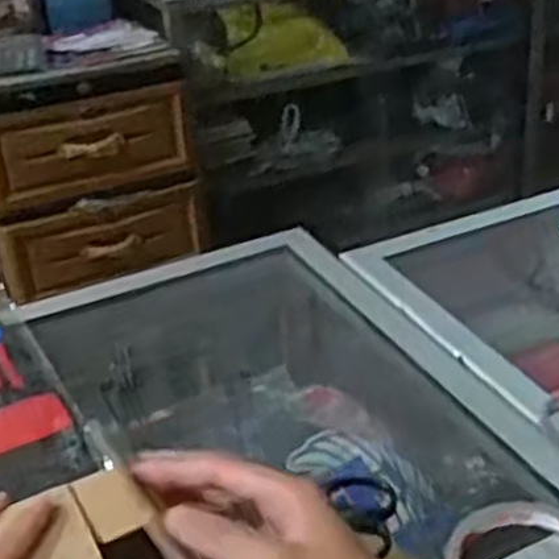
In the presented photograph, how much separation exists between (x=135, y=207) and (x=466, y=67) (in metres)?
0.992

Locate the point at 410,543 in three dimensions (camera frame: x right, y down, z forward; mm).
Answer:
(87, 175, 584)

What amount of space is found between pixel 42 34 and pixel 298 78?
60.2cm

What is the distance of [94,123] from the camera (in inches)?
65.74

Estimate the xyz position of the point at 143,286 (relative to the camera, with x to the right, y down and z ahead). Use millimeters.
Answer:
(-135, 7, 872)

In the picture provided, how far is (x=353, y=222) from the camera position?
7.412 feet

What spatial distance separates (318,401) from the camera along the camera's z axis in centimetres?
78.9

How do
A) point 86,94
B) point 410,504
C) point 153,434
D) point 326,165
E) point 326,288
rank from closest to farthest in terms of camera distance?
point 410,504
point 326,288
point 153,434
point 86,94
point 326,165

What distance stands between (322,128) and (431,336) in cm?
149.5

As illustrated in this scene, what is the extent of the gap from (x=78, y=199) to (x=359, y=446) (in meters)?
1.188

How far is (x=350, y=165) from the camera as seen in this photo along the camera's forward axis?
87.02 inches

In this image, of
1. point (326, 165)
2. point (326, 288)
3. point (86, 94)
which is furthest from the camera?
point (326, 165)

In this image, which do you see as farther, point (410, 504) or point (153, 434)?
point (153, 434)

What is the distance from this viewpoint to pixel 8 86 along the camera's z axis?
62.12 inches

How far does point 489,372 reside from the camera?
0.665m

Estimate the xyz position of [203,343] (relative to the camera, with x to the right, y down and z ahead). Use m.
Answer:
(-0.076, 0.064, 0.881)

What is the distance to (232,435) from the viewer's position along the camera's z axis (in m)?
0.679

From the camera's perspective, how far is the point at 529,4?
221.4 centimetres

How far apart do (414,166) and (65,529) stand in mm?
1957

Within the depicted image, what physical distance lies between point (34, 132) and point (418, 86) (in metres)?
1.024

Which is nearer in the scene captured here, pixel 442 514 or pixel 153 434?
pixel 442 514

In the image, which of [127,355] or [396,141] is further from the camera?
[396,141]

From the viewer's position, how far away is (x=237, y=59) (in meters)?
2.017
